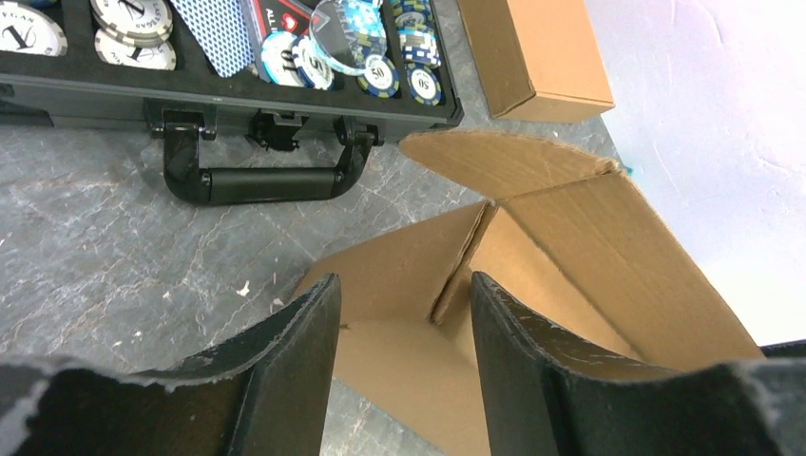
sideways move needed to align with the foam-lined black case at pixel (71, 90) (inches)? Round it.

Something like 6 in left.

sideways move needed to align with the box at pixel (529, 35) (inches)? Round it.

Something like 5 in right.

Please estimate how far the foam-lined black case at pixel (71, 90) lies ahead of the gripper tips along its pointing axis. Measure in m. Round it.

Still 0.10 m.

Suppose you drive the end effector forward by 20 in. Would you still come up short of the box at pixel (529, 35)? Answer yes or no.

No.

